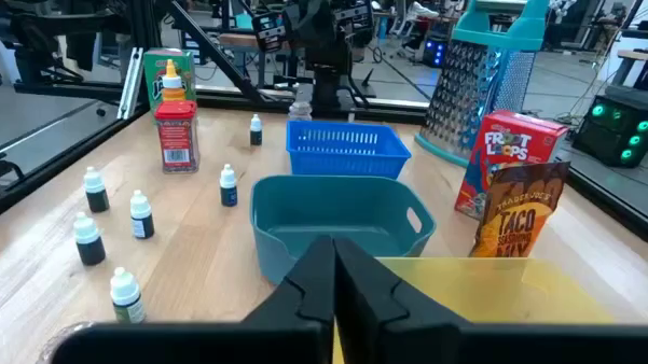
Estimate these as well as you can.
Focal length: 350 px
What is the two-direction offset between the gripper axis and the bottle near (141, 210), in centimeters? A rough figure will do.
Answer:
left by 16, down by 8
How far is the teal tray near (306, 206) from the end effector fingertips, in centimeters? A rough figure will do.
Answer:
25
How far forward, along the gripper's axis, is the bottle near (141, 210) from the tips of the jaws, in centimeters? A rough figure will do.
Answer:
20
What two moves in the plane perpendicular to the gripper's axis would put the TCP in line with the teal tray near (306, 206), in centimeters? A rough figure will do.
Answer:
left by 1, down by 9
